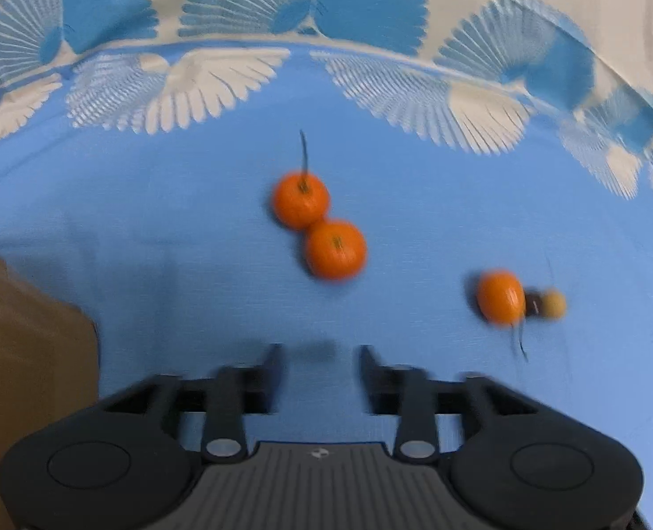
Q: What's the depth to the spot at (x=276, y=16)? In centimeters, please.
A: The depth is 27 cm.
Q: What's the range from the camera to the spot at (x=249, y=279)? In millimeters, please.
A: 203 mm, roughly.
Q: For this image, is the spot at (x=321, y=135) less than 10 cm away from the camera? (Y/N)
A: N.
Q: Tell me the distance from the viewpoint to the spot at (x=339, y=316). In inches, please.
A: The depth is 8 in.
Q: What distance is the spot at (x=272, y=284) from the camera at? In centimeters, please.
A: Somewhere near 20 cm.
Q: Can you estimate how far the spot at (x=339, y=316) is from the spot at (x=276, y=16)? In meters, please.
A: Around 0.31 m.
